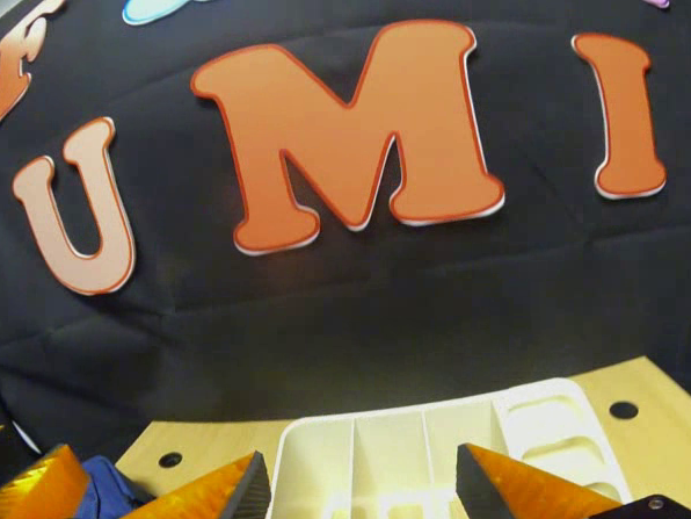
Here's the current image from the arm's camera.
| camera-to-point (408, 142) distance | 15.0in |
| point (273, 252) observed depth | 17.4in |
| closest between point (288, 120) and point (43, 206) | point (288, 120) |
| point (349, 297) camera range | 18.0in |
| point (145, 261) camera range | 18.2in |
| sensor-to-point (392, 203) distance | 16.0in |
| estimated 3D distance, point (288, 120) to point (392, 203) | 6.2in |
